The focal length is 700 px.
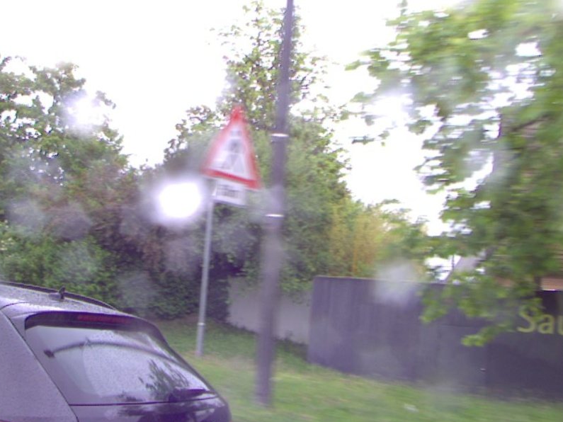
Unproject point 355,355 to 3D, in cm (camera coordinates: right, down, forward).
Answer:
(217, 413, 2067)

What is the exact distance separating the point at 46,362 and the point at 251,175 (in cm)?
422

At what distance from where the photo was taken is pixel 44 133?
26143 mm

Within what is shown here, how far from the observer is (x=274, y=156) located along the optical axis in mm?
6859

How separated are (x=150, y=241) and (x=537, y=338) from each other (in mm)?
11224

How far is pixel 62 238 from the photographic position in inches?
811

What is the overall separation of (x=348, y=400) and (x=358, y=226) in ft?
55.7

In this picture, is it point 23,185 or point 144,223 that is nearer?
point 144,223

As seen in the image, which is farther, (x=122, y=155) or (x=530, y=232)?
(x=122, y=155)

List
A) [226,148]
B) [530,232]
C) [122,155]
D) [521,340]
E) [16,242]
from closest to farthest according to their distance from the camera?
[226,148]
[530,232]
[521,340]
[16,242]
[122,155]

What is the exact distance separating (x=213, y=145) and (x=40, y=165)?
880 inches

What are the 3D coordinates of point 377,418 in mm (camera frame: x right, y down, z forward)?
(915, 1929, 6687)

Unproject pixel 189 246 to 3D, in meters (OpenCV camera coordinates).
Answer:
(-3.01, 1.09, 22.55)

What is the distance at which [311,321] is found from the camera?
77.4 ft

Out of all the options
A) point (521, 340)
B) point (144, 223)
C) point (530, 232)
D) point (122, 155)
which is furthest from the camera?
point (122, 155)

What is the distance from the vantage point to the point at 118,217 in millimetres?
20688

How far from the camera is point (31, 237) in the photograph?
2361 cm

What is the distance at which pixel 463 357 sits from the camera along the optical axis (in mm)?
19950

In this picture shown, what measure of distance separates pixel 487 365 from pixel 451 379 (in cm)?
103

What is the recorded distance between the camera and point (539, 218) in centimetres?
957

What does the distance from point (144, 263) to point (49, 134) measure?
8.18 meters

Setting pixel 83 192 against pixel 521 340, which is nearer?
pixel 521 340

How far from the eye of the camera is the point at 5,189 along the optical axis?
24.1 m
